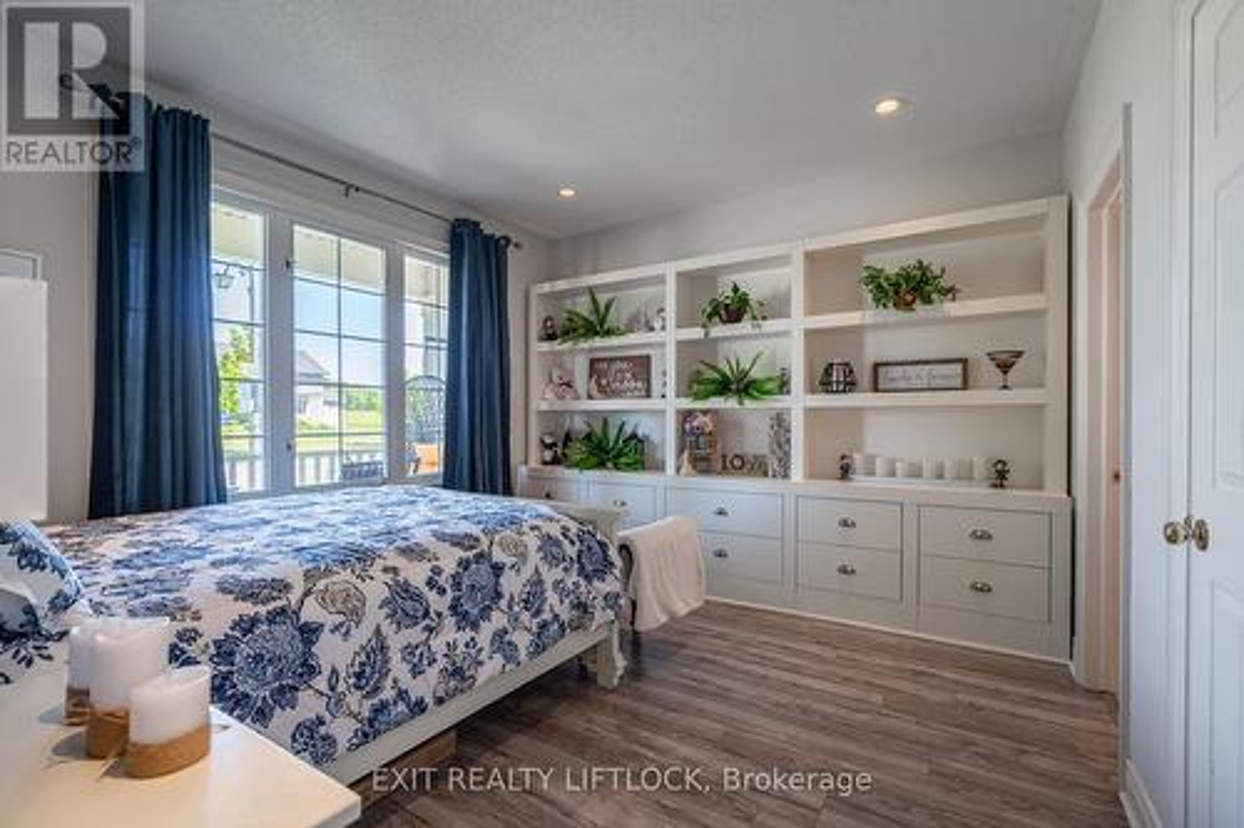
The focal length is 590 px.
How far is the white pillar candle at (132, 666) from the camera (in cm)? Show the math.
Opposite edges: (123, 618), (123, 709)
True size ≈ 11.7 cm
Size in the image = 709 - 618 = 91 px
Depth = focal length × true size / size in the image = 590 × 11.7 / 91 = 75.9 cm
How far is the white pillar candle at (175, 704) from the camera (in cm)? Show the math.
Opposite edges: (130, 704), (210, 704)
True size ≈ 9.7 cm
Size in the image = 210 - 130 = 80 px
Depth = focal length × true size / size in the image = 590 × 9.7 / 80 = 71.5 cm
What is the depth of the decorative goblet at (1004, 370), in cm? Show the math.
Opposite edges: (1004, 349), (1004, 389)
True size ≈ 20.6 cm
Size in the image = 389 - 349 = 40 px
Depth = focal length × true size / size in the image = 590 × 20.6 / 40 = 303.9 cm
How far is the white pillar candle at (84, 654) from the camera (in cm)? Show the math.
Opposite edges: (87, 618), (74, 689)
True size ≈ 9.7 cm
Size in the image = √((87 - 74)² + (689 - 618)²) = 72 px
Depth = focal length × true size / size in the image = 590 × 9.7 / 72 = 79.5 cm
